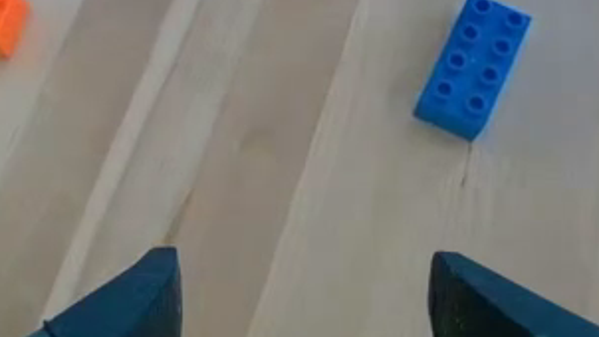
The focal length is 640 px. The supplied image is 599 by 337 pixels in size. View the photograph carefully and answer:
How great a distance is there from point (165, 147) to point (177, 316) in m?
0.228

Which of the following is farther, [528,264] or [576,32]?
[576,32]

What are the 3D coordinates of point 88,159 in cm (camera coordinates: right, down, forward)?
(-10.7, -0.5, 31.6)

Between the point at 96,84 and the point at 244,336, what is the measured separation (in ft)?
0.492

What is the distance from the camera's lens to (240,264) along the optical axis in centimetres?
30.2

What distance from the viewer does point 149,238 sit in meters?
0.305

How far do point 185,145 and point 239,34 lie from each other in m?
0.067

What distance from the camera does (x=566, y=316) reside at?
0.084 metres

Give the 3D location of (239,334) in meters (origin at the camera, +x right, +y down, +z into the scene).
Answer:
(-0.028, 0.076, 0.292)

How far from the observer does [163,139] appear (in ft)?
1.049

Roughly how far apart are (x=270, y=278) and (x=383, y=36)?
5.43 inches

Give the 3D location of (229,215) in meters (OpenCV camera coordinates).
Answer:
(-0.035, 0.022, 0.309)

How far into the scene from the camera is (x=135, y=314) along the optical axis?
7.7 cm

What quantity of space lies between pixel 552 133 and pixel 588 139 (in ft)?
0.055

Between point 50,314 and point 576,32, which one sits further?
point 576,32

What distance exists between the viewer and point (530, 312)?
8.4 centimetres

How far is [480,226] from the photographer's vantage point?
0.308 m

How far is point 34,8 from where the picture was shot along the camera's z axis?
1.120 ft

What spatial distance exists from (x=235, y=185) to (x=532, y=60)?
163 millimetres

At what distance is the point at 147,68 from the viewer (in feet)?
1.087
